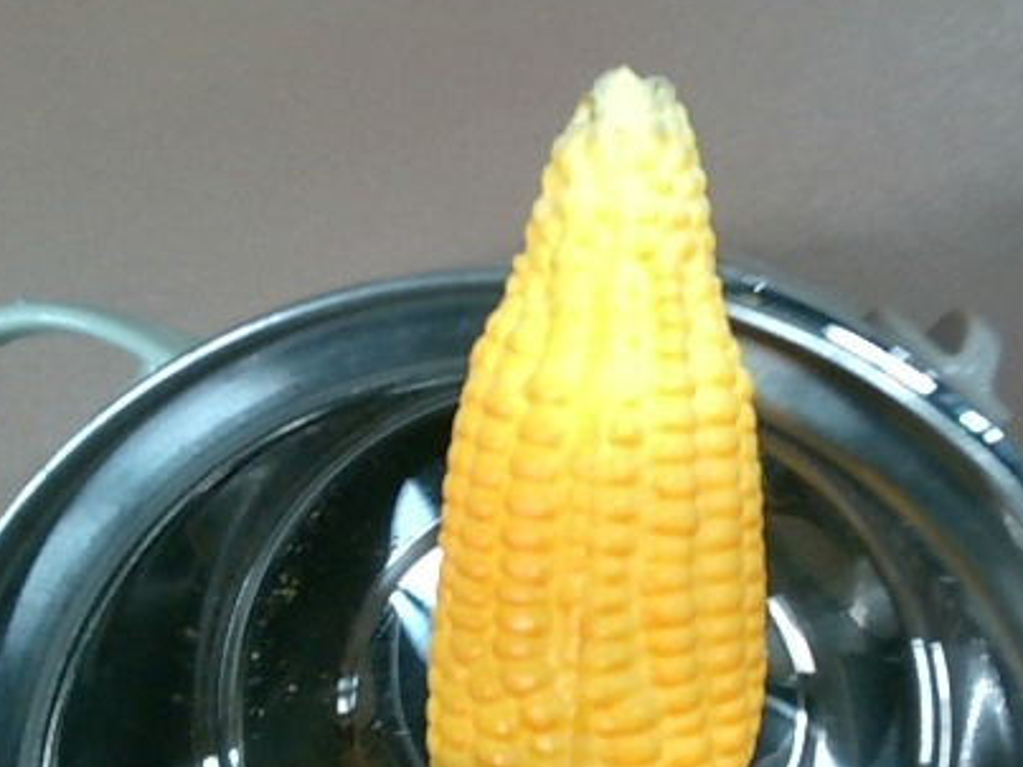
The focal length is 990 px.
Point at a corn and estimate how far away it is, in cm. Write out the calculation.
Location: (595, 656)
Opposite edges: (442, 556), (762, 556)
Apparent size = 762 - 442 = 320 px
True size ≈ 3.9 cm
Distance from the camera = focal length × true size / apparent size = 990 × 3.9 / 320 = 12.1 cm
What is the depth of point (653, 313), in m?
0.12
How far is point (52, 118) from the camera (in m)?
0.29
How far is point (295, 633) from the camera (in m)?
0.23
